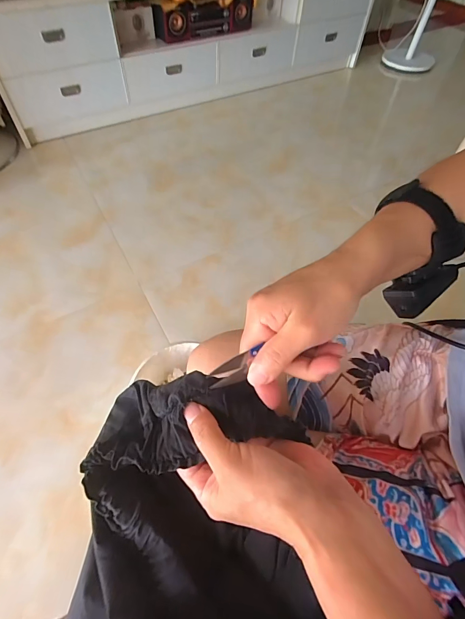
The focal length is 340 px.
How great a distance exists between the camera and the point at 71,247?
3.422 feet

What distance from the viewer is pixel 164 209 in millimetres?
1131

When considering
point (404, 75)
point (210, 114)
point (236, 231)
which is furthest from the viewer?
point (404, 75)

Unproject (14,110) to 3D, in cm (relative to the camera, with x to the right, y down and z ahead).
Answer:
(-82.0, -75.2, 116.8)

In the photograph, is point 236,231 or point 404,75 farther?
point 404,75

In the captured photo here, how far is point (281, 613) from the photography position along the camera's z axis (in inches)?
10.88

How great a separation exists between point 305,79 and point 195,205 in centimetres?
109.7

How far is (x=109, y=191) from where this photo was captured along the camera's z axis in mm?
1206

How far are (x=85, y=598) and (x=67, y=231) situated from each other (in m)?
1.018

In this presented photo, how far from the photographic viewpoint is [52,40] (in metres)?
1.054

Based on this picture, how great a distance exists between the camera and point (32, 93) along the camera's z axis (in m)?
1.157

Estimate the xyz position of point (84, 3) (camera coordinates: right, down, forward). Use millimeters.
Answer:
(-497, -1030, 1018)

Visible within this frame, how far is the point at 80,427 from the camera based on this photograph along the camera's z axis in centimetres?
76.4

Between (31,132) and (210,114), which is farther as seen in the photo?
(210,114)

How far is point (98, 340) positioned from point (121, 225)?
0.408 metres

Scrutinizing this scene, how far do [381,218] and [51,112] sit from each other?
4.806ft

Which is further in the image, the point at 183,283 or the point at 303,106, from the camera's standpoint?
the point at 303,106

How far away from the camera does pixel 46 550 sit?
645 mm

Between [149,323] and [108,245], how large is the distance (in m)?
0.335

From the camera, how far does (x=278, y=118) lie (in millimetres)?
1536

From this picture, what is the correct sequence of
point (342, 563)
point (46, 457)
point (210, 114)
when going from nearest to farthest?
point (342, 563)
point (46, 457)
point (210, 114)

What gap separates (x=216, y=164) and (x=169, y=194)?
0.241 metres

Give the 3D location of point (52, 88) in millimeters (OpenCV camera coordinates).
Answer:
(-684, -844, 1178)
